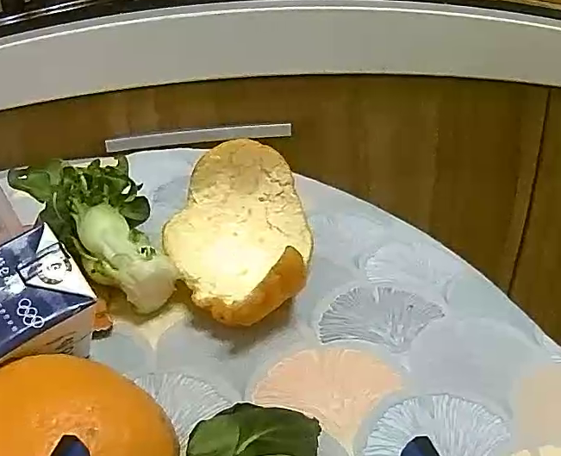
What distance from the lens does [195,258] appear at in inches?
9.05

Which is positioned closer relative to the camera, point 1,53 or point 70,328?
point 70,328

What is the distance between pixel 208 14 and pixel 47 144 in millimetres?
163

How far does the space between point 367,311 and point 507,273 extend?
0.33 metres

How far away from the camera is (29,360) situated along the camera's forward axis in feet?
0.48

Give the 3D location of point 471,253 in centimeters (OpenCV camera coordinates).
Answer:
(18.3, 2.0, 48.6)

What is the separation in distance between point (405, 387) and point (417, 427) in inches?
0.75

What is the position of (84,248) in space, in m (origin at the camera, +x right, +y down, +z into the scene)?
(-0.090, 0.008, 0.234)

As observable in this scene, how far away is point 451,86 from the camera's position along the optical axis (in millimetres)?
402

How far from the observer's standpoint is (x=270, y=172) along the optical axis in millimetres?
263

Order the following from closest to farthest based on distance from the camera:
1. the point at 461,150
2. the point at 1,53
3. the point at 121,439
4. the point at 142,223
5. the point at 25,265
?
the point at 121,439 < the point at 25,265 < the point at 142,223 < the point at 1,53 < the point at 461,150

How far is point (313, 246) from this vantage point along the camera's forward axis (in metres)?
0.25

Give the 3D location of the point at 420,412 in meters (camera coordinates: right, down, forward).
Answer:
(0.052, 0.065, 0.180)

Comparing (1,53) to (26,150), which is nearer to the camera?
(1,53)

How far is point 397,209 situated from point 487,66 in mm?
147

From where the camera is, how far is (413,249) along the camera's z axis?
269mm

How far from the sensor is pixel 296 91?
39.6 cm

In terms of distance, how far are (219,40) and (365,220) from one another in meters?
0.17

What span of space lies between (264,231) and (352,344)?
0.07 metres

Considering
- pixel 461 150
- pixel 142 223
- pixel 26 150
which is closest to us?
pixel 142 223

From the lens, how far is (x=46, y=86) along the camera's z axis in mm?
363

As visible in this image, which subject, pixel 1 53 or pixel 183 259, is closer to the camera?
pixel 183 259

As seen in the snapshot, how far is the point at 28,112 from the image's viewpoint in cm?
37.9
